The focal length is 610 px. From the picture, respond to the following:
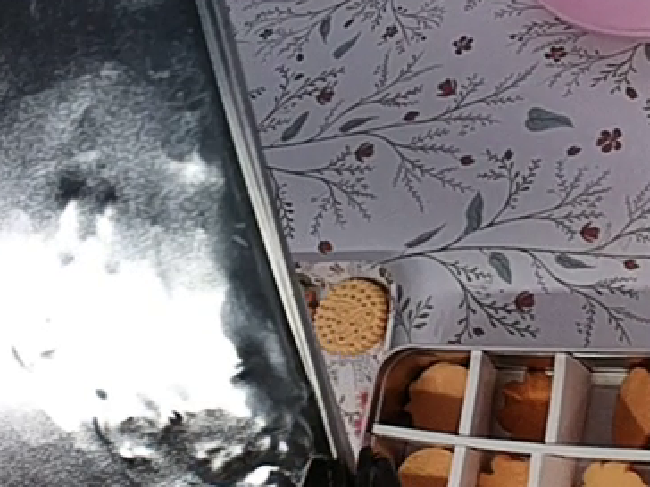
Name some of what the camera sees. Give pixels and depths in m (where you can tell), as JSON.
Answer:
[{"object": "lid", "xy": [38, 229]}, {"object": "box", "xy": [481, 366], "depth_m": 0.274}]

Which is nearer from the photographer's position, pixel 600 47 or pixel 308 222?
pixel 600 47

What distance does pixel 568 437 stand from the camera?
0.818ft

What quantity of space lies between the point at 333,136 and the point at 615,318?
24.7 centimetres

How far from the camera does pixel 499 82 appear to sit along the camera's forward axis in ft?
1.28

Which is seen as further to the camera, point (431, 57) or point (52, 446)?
point (431, 57)

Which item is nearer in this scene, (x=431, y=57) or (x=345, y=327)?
(x=345, y=327)

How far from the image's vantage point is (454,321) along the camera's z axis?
0.34 meters

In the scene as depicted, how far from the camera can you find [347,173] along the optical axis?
42.8 cm

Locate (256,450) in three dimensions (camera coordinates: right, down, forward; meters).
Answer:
(-0.011, 0.035, 0.097)

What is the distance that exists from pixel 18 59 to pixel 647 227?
306 mm

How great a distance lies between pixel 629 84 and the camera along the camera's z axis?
336 millimetres

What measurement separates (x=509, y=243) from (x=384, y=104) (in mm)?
153

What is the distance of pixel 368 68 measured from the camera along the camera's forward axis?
0.46 m

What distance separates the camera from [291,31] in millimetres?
534

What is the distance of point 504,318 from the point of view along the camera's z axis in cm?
32.5

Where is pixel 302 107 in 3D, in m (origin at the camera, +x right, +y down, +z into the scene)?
(-0.018, -0.109, 0.480)

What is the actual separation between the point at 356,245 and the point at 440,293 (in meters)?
0.07
